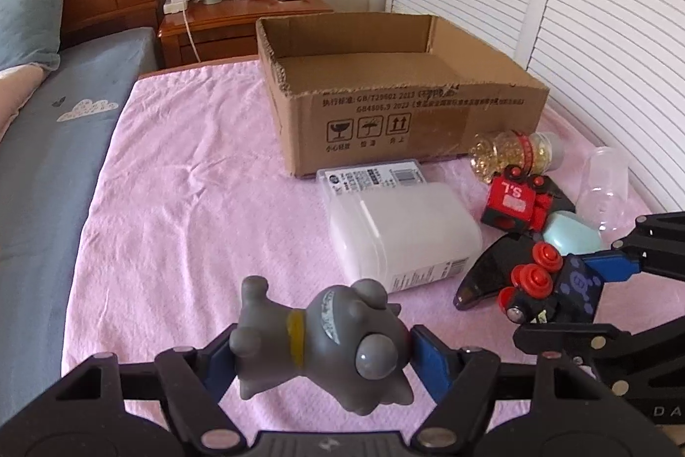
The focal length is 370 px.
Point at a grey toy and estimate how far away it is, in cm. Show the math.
Position in the image: (347, 340)
Edge pixels: (229, 342), (409, 348)
Size in the image = sqrt((409 - 229)**2 + (348 - 342)**2) = 180 px
Actual size ~ 6.3 cm
Distance = focal length * actual size / size in the image = 370 * 6.3 / 180 = 12.9 cm
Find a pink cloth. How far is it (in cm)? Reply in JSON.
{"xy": [197, 207], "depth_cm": 27.4}
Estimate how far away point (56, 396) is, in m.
0.064
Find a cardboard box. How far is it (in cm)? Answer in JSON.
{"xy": [356, 113], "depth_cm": 26.0}
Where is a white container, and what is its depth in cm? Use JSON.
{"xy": [400, 236], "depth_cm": 20.6}
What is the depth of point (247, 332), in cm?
12.0
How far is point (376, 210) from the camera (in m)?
0.217
